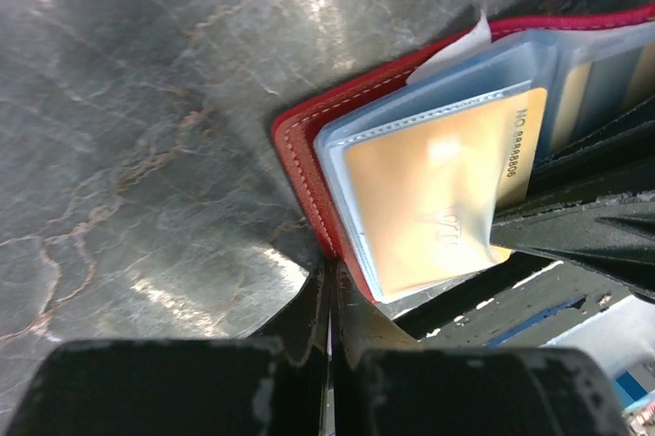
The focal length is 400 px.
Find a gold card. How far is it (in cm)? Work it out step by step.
Location: (424, 171)
Endpoints: (363, 224), (530, 172)
Size in pixels = sqrt((530 - 363)^2 + (224 - 172)^2) = 175 px
Physical size ≈ 5.4 cm
Distance = focal length * physical size / size in pixels = 400 * 5.4 / 175 = 12.3 cm
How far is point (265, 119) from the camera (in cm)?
10.2
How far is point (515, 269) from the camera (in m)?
0.22
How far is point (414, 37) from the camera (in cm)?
10.2
